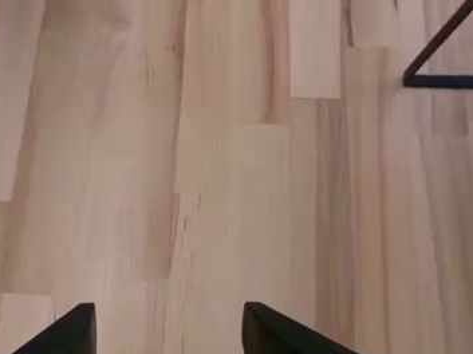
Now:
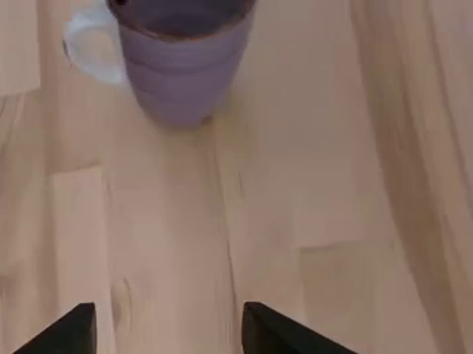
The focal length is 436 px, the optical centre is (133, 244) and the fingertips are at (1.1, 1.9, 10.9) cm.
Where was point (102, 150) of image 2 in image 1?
[54, 282]
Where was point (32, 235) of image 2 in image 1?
out of view
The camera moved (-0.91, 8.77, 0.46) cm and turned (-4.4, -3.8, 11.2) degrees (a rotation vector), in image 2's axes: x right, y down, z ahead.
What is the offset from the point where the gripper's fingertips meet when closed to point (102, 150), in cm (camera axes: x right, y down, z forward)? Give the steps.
Match in image 1: (54, 282)
Lens distortion: small
Corrected for the turn = (54, 282) rotated by (4.4, 3.8, -11.2) degrees = (89, 260)
Disparity in y = 260 - 150 = 110 px
Pixels from centre = 260 - 244 = 16 px
Depth = (focal length * move down - pixels from centre * move ahead) / disparity = (436 * 8.77 - 16 * 0.46) / 110 = (3823.72 - 7.36) / 110 = 3816.36 / 110 = 34.7 cm
Right of the camera = (x - centre x) * depth / focal length = (102 - 133) * 34.7 / 436 = -2.5 cm
Down from the camera = (y - centre y) * depth / focal length = (150 - 244) * 34.7 / 436 = -7.5 cm
Offset = (right, down, depth) - fingertips = (-2.5, -7.5, 34.7) - (1.1, 1.9, 10.9) = (-3.6, -9.4, 23.8) cm
Would the fingertips close on that exact spot? no
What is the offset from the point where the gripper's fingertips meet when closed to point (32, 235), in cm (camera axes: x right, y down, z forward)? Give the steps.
Match in image 1: out of view, so can't triangulate
Estimated depth: about 35.4 cm
Right of the camera = (x - centre x) * depth / focal length = (32 - 133) * 35.4 / 436 = -8.2 cm
Down from the camera = (y - centre y) * depth / focal length = (235 - 244) * 35.4 / 436 = -0.7 cm
Offset = (right, down, depth) - fingertips = (-8.2, -0.7, 35.4) - (1.1, 1.9, 10.9) = (-9.3, -2.6, 24.5) cm
Would the fingertips close on that exact spot? no
